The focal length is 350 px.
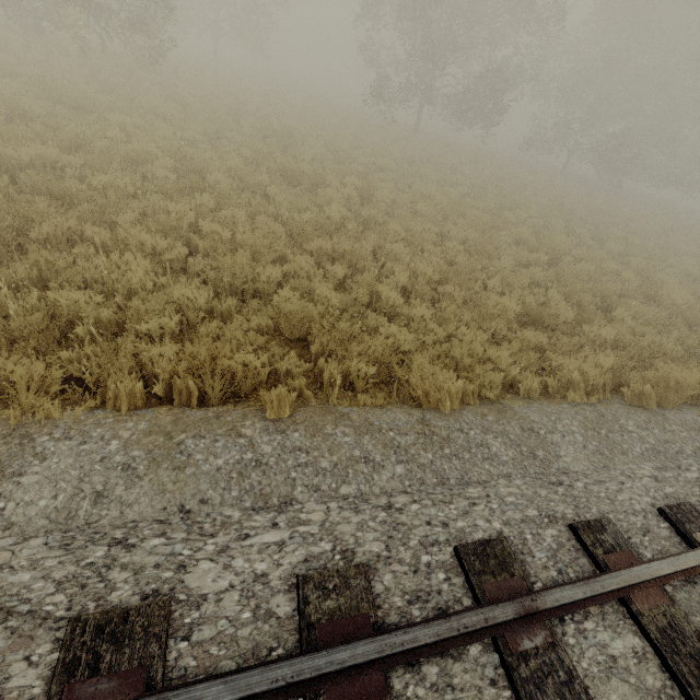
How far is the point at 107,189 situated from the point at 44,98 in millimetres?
7106

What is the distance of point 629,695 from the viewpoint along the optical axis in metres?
2.27

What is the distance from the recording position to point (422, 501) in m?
3.05

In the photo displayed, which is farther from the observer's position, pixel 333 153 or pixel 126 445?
pixel 333 153

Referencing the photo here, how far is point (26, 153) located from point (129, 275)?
14.8 ft

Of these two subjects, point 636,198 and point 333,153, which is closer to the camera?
point 333,153

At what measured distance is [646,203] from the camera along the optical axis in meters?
32.4

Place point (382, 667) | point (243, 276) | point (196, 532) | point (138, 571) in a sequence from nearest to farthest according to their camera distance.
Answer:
point (382, 667), point (138, 571), point (196, 532), point (243, 276)

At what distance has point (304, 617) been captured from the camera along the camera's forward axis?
83.0 inches

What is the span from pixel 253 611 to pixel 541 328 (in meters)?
6.72

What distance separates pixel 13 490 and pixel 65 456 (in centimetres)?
34

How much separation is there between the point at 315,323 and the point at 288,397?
180cm

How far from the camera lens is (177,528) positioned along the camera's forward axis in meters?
2.44

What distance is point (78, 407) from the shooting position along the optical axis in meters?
3.44

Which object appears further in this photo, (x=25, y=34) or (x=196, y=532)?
(x=25, y=34)

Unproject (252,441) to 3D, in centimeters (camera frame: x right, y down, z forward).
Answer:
(-89, 83, 319)

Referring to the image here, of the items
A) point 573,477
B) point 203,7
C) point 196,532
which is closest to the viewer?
point 196,532

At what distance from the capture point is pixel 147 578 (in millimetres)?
2117

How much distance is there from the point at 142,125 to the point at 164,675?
13.3 meters

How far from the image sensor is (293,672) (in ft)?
5.84

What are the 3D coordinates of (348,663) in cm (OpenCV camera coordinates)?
(-1, 167, 186)

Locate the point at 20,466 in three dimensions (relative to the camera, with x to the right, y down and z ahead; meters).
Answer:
(-2.40, 0.85, 2.55)
